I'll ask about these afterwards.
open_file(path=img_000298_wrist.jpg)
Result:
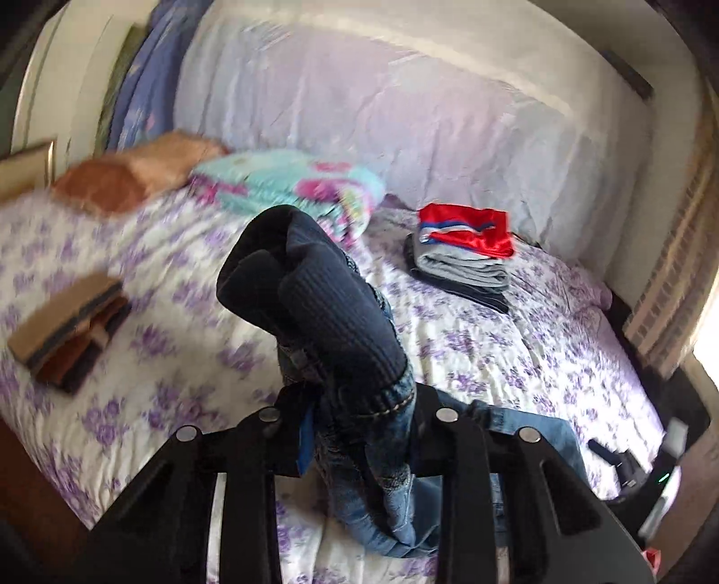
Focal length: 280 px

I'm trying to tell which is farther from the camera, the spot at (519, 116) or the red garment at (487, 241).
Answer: the spot at (519, 116)
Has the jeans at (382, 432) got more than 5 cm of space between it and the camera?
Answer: yep
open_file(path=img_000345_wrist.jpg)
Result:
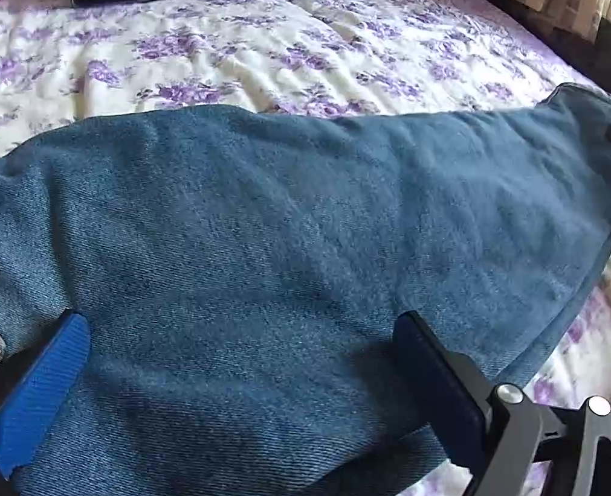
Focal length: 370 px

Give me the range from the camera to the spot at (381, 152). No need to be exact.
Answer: 14 cm
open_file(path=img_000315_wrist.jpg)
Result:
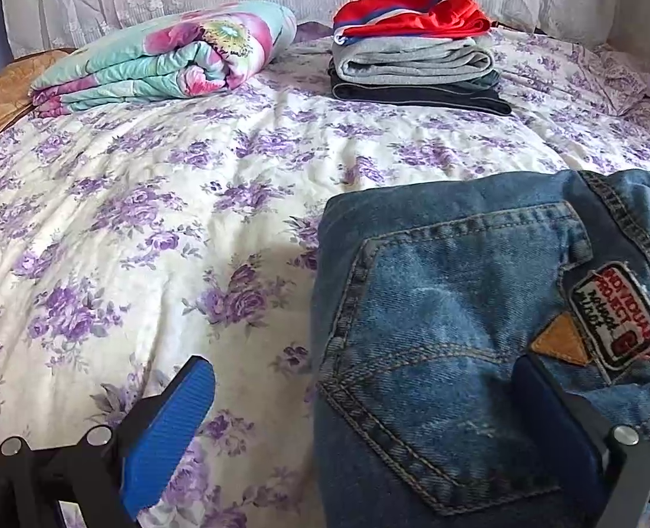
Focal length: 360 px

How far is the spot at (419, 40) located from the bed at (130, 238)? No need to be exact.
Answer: 44 cm
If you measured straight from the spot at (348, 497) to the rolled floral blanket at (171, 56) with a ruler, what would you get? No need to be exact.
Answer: 56 cm
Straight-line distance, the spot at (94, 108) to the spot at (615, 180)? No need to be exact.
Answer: 62 cm
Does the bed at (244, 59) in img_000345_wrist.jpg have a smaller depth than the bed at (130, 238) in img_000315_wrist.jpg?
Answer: nope
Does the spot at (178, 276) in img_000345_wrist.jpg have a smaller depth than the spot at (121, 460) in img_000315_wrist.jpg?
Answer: nope
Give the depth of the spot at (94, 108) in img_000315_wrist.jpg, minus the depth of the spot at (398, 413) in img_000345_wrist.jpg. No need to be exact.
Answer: 35 cm
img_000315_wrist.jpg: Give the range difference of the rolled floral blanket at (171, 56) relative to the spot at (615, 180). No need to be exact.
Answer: 30 cm
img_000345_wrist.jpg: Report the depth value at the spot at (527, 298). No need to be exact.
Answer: 13 cm
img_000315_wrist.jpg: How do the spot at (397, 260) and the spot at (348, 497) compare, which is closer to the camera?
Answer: the spot at (348, 497)
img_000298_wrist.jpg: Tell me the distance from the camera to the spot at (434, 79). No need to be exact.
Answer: 68 cm
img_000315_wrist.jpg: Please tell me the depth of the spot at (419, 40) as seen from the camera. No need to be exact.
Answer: 42 cm
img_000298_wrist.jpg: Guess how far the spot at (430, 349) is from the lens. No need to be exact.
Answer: 39 cm
